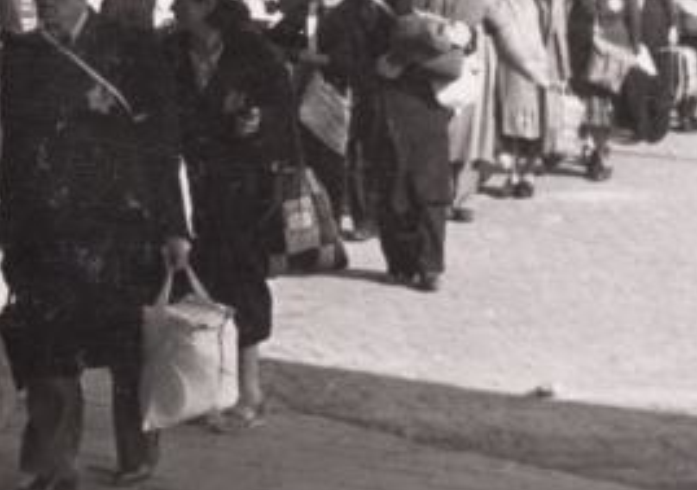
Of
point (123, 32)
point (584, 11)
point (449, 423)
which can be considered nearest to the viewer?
point (123, 32)

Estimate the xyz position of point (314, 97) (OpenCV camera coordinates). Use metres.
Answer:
(-0.15, -0.68, 12.12)

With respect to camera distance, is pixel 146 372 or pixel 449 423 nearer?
pixel 146 372

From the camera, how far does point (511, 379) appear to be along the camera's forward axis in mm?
10230

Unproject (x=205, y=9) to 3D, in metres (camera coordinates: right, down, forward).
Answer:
(-0.47, -0.77, 8.62)

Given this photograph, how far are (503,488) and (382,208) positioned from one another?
4.34m

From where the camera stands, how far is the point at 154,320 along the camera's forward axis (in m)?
7.81

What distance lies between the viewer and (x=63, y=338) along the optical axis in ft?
25.3

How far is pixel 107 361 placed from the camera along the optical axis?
7840mm

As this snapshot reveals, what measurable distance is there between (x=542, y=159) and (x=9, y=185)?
33.3 feet

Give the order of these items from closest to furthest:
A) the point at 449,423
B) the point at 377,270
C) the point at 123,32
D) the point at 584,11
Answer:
1. the point at 123,32
2. the point at 449,423
3. the point at 377,270
4. the point at 584,11

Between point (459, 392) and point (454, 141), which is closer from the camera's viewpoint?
point (459, 392)

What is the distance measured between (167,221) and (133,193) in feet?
0.54

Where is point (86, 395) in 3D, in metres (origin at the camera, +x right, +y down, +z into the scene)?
(-0.95, 0.55, 9.65)

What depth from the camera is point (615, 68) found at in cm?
1748

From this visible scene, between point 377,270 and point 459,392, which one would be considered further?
point 377,270

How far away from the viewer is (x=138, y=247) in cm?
778

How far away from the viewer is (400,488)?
322 inches

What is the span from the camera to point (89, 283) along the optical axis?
772 cm

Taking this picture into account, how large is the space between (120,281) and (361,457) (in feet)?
4.24

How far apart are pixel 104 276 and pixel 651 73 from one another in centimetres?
1110

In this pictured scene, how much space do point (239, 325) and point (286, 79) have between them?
847mm

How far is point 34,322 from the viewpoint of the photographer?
7707 mm
